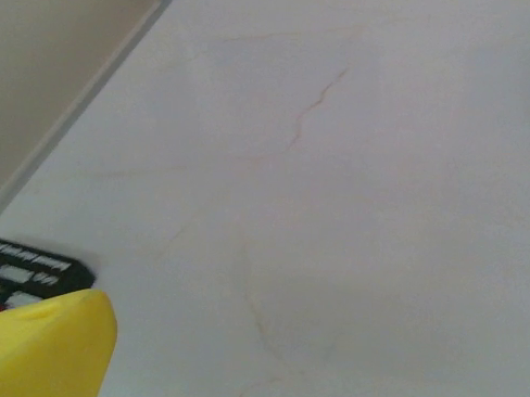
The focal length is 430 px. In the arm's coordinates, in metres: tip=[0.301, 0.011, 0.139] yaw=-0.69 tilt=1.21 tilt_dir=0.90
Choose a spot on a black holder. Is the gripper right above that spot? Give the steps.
Black holder: at (26, 268)
Where the gripper would land: below the image
Error right in the image ≈ -0.168 m
Error up in the image ≈ 0.073 m
Image right, in the arm's axes = (cos(yaw), sin(yaw)) = (cos(-0.69), sin(-0.69)) = (0.771, -0.637)
Image up, in the arm's axes = (-sin(yaw), cos(yaw)) = (0.637, 0.771)
Move = error right × image right + error up × image up = -0.168 × (0.771, -0.637) + 0.073 × (0.637, 0.771) = (-0.083, 0.163) m
Target = tip + move = (0.301, 0.011) + (-0.083, 0.163) = (0.218, 0.174) m
Length of the move = √((-0.083)² + 0.163²) = 0.183 m
Lined up (within 0.02 m)? 0.183 ≥ 0.02, so no
